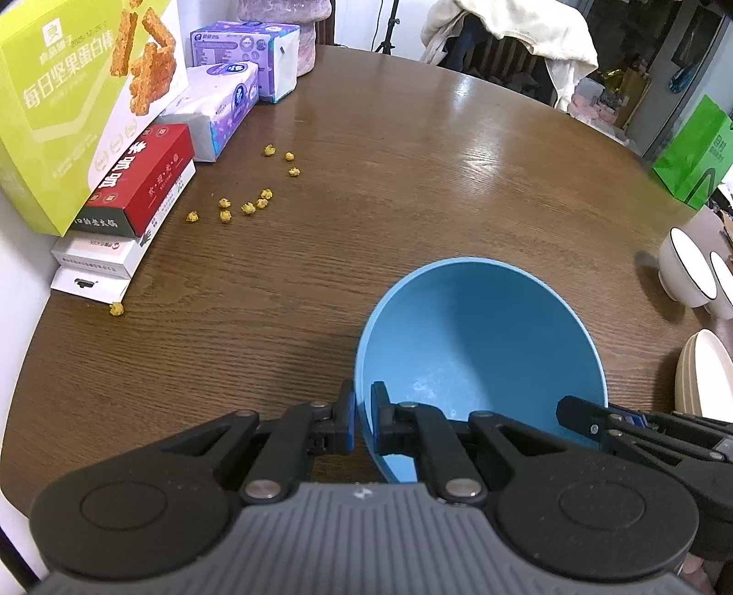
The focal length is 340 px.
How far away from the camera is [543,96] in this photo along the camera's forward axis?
3.586 ft

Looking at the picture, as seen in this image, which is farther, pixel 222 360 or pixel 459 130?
pixel 459 130

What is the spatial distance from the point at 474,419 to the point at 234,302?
0.642 feet

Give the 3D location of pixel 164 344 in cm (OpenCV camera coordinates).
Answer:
(-14.1, 2.7, 21.2)

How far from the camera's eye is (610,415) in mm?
141

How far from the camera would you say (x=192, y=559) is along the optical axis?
36 millimetres

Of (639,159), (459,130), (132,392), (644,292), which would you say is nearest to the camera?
(132,392)

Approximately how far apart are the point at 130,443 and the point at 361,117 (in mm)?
416

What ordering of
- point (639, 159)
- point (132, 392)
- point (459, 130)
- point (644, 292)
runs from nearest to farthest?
point (132, 392)
point (644, 292)
point (459, 130)
point (639, 159)

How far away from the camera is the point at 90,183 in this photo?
0.616 feet

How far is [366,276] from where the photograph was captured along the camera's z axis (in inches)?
10.45

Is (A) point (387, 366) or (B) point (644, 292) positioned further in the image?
(B) point (644, 292)

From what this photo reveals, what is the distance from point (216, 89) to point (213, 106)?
0.114 feet

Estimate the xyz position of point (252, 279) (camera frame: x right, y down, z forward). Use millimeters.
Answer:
(-85, -20, 248)

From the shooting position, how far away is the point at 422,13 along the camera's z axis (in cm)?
118.3

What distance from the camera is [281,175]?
308 millimetres

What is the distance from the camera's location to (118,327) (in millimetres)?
210

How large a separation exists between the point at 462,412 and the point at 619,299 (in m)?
0.254

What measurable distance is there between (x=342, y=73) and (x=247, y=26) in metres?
0.187

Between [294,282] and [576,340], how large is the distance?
199mm

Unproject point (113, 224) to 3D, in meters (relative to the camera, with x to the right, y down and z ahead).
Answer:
(-0.191, -0.062, 0.204)

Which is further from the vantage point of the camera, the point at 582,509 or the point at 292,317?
the point at 292,317

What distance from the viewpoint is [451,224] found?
31.0 centimetres
